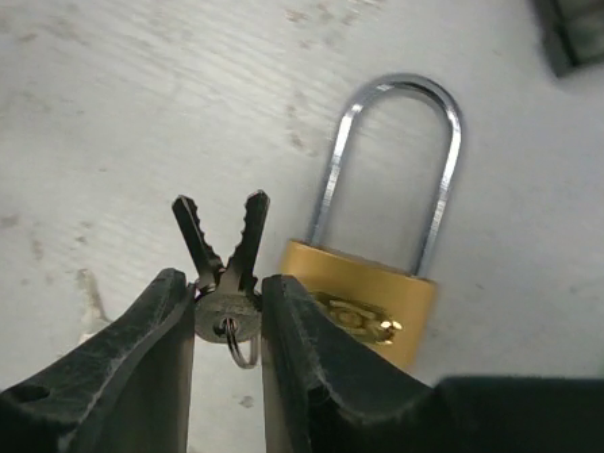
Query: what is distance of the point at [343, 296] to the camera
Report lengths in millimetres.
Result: 218
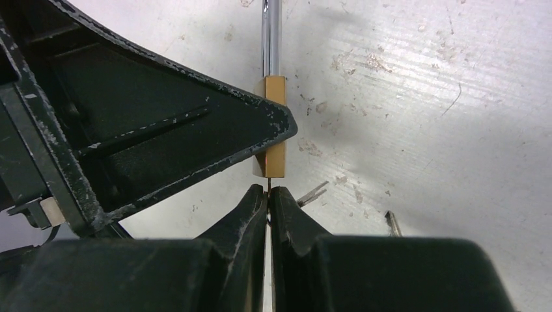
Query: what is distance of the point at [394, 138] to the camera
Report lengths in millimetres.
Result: 184
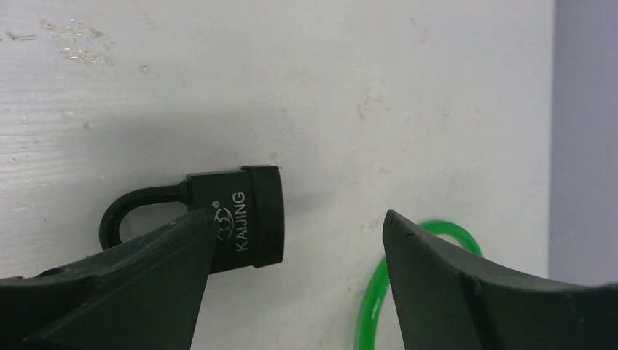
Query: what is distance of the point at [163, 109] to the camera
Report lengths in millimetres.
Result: 165
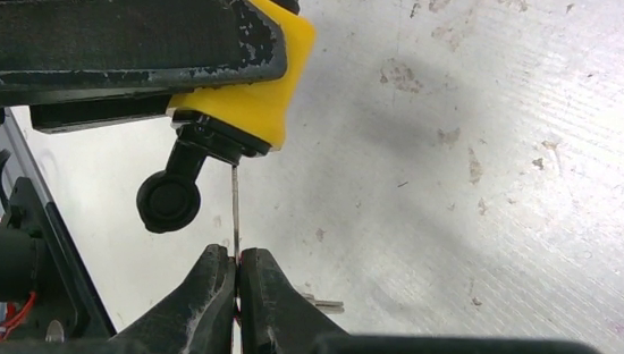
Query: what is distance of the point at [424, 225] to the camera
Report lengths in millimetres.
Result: 191
